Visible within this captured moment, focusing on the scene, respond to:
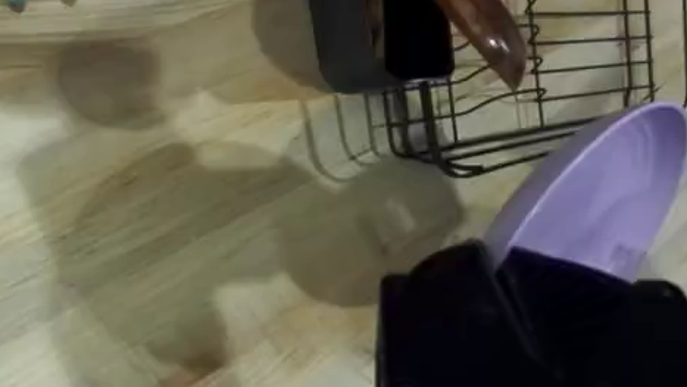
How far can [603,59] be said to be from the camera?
58.4 cm

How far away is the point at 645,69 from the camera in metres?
0.62

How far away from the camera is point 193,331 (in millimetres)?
384

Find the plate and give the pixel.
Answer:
(593, 205)

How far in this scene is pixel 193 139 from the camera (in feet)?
1.25

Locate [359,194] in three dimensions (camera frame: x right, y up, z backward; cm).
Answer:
(1.4, -0.1, -44.5)

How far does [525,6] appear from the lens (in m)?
0.53

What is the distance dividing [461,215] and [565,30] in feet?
0.76

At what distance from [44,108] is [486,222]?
0.37m

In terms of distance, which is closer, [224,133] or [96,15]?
[96,15]

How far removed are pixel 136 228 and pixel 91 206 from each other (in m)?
0.03

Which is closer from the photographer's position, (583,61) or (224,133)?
(224,133)

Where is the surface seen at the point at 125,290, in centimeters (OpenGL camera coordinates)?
(-14.5, -6.5, -36.2)

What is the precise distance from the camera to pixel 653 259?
64.3cm

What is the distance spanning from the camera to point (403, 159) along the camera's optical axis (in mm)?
464

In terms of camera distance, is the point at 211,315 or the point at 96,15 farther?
the point at 211,315

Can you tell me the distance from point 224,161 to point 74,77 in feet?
0.35

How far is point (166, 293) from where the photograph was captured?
374mm
